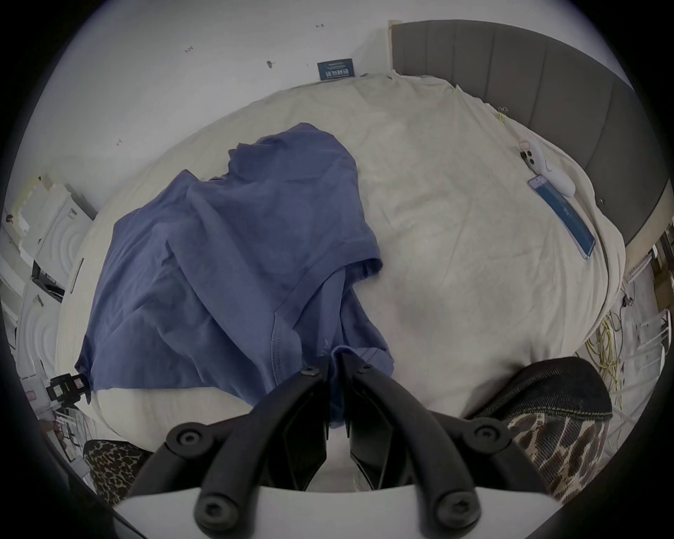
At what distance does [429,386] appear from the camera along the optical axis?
12.6 cm

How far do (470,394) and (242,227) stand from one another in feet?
0.91

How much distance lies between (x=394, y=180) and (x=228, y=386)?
286 mm

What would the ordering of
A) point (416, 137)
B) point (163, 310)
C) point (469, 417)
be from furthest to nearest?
point (416, 137), point (163, 310), point (469, 417)

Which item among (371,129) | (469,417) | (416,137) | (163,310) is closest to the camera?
(469,417)

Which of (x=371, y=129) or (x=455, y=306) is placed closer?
(x=455, y=306)

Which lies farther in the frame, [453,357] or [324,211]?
[324,211]

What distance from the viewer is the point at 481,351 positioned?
12.7 cm

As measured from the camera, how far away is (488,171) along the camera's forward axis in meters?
0.21

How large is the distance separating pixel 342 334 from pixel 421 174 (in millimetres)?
211

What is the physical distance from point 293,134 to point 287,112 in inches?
9.63

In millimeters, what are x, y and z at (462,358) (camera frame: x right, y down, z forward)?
(100, 71, 129)

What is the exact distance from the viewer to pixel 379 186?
0.22m

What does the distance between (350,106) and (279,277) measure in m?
0.42

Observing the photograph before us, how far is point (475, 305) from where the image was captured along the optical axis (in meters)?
0.14

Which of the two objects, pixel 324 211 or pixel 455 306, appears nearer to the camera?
pixel 455 306

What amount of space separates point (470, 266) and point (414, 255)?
0.06 m

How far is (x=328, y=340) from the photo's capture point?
0.15 meters

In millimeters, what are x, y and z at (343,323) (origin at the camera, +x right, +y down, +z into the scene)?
(5, 43, 156)

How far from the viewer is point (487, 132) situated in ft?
0.81

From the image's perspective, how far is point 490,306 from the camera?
14.0cm

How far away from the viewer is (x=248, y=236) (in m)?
0.20

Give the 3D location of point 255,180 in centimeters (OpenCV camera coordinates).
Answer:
(-11.6, -12.6, 24.7)
